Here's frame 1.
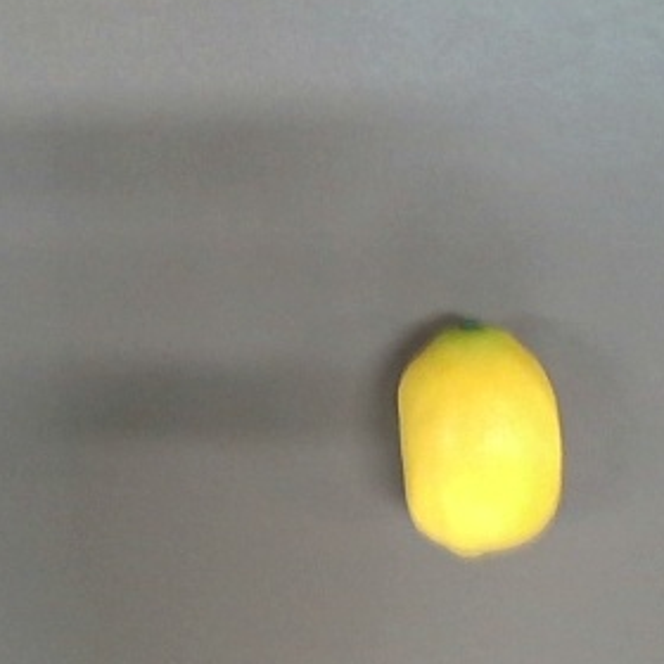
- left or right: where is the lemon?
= right
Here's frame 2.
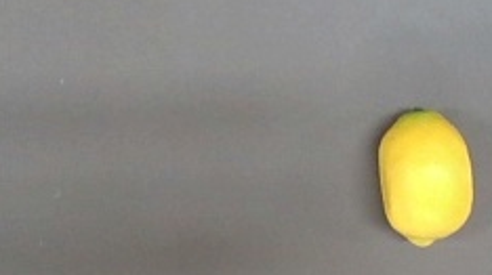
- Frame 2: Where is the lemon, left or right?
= right
